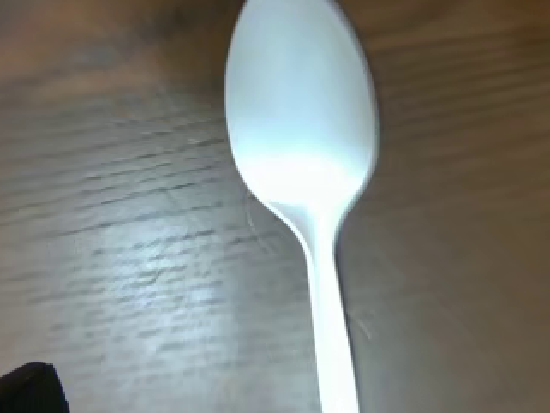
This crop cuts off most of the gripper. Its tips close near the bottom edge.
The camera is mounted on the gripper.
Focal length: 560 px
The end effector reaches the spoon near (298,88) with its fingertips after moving 0in left, 2in up and 3in forward.
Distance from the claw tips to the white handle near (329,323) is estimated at 3in.
